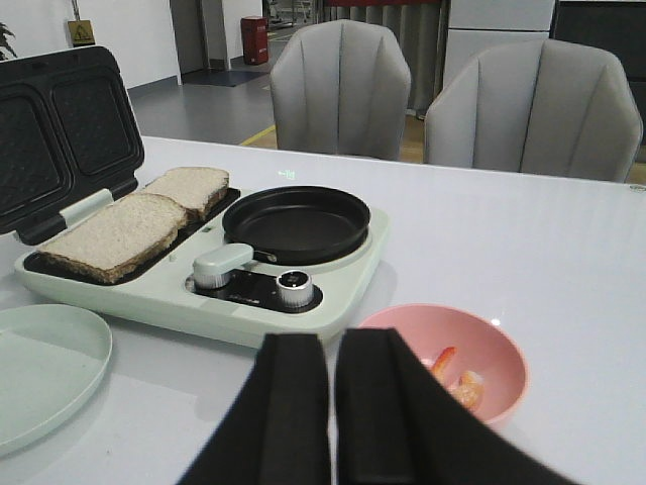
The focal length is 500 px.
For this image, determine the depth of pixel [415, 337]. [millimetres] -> 431 mm or so.
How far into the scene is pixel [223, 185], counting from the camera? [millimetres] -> Its depth is about 645 mm.
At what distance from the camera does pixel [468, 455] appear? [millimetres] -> Roughly 67 mm from the viewpoint.
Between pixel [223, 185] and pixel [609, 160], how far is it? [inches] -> Approximately 35.5 in.
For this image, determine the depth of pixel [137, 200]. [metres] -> 0.579 m from the camera.
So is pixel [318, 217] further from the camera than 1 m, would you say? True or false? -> false
